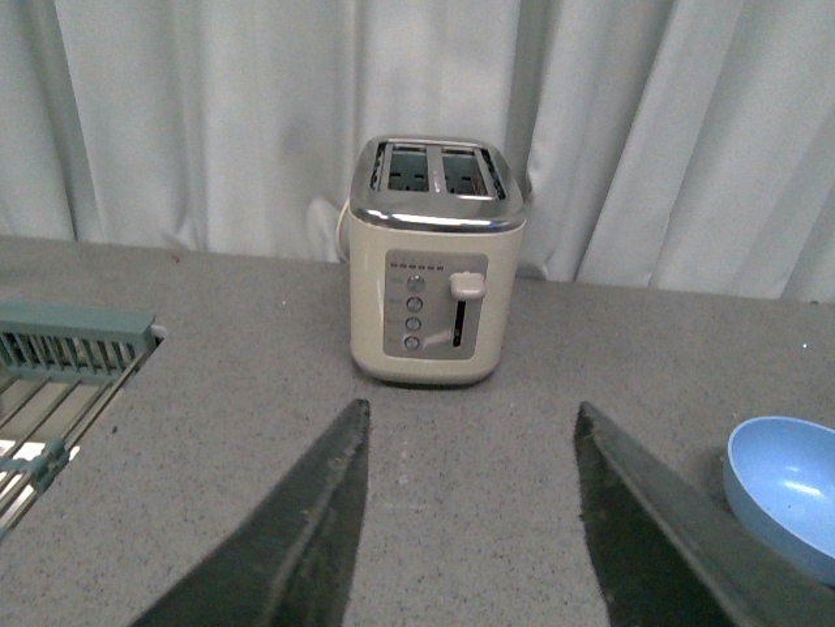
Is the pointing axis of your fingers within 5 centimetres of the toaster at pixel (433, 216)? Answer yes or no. no
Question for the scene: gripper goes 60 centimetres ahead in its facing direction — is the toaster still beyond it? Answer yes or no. no
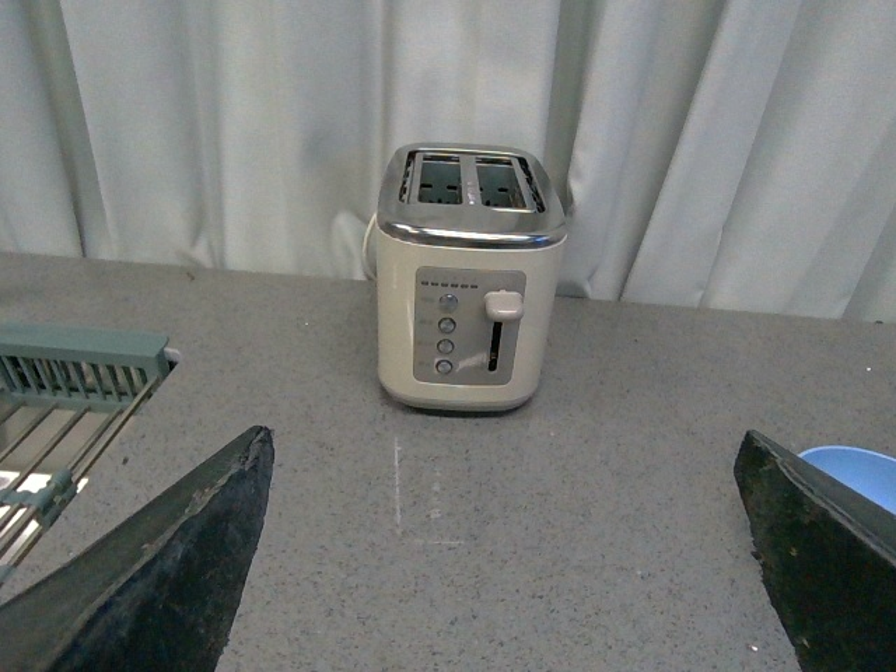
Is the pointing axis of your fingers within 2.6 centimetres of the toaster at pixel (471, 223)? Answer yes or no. no
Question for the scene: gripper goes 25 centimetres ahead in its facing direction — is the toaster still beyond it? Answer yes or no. yes
